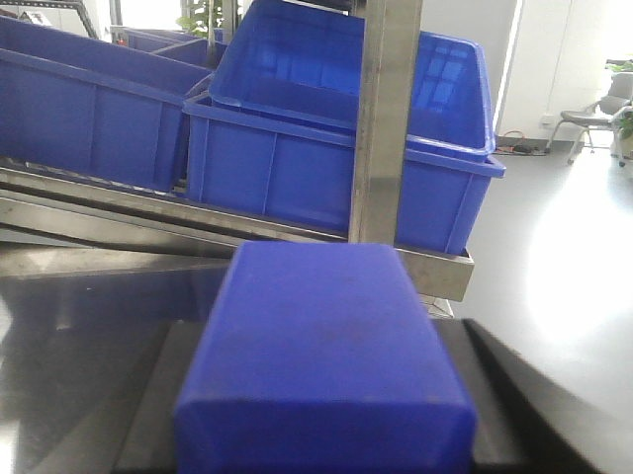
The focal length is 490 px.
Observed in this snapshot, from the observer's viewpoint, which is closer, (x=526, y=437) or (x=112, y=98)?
(x=526, y=437)

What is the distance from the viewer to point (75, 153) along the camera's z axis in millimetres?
790

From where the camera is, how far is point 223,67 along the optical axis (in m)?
0.742

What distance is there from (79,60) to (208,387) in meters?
1.017

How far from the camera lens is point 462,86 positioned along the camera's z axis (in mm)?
938

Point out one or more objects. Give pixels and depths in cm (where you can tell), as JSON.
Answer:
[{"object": "green plant", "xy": [626, 65]}, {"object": "glossy floor", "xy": [565, 266], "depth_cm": 238.0}, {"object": "white wall", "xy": [555, 48]}, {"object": "grey chair", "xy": [593, 116]}]

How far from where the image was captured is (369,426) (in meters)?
0.069

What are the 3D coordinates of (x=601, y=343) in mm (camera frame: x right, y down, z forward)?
(1053, 455, 1801)

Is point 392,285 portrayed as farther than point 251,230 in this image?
No

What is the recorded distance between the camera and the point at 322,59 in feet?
3.169

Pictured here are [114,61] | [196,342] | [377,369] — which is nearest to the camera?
[377,369]

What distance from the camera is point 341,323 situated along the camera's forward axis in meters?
0.085

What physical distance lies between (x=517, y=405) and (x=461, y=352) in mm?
19

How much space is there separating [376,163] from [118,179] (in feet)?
1.427

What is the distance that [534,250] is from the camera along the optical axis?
2.537 meters

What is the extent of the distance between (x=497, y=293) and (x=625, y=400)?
0.661m

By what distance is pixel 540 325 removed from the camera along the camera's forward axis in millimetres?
1897

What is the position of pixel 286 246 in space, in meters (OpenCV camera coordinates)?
(-0.007, 0.006, 0.113)
